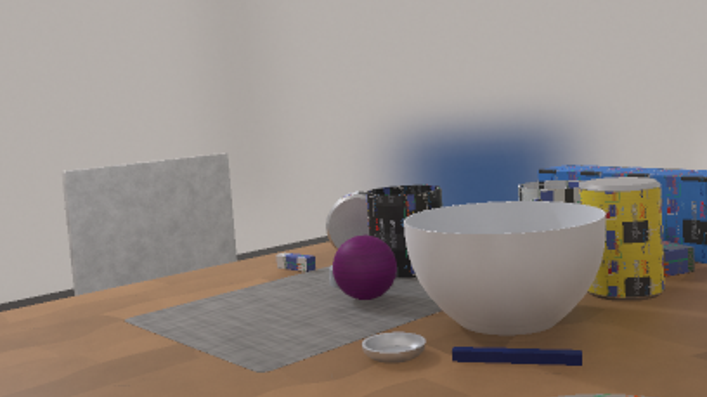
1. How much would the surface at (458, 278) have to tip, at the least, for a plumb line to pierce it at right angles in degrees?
74 deg
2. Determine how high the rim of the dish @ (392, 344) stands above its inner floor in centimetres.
0.9cm
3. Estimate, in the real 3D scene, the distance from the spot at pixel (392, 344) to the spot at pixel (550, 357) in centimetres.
13.1cm
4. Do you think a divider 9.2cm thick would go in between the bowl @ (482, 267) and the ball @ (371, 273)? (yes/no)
No
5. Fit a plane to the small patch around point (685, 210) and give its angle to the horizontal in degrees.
90 deg
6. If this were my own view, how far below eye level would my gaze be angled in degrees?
7 deg
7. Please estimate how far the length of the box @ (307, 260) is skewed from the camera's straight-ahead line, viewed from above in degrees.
49 deg
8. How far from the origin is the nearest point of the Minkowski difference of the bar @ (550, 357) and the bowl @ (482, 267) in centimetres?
3.6cm
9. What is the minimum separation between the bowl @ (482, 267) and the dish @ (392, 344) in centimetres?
3.8cm
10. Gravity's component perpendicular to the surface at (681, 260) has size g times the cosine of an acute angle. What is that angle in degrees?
90 deg
